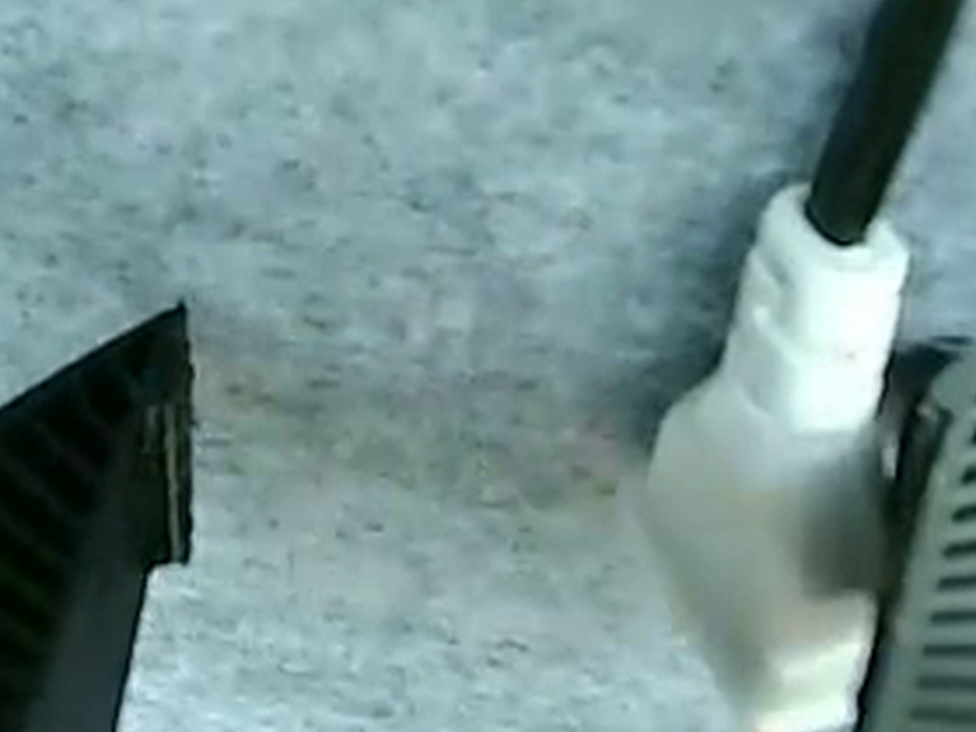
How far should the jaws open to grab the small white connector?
around 0.017 m

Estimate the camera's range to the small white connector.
around 0.114 m

